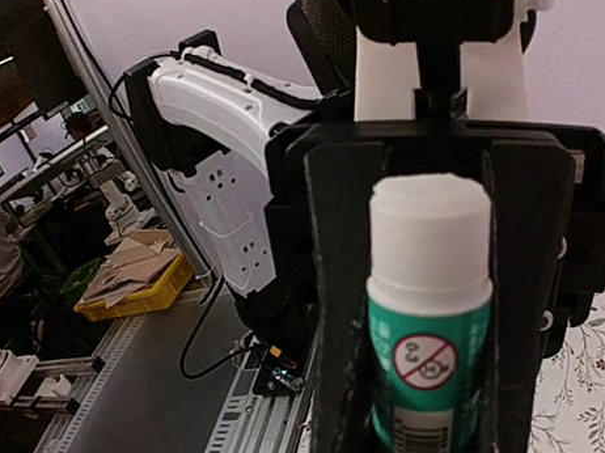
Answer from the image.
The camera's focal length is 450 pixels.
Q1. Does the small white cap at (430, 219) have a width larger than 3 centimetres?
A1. no

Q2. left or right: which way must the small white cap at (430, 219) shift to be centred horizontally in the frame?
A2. left

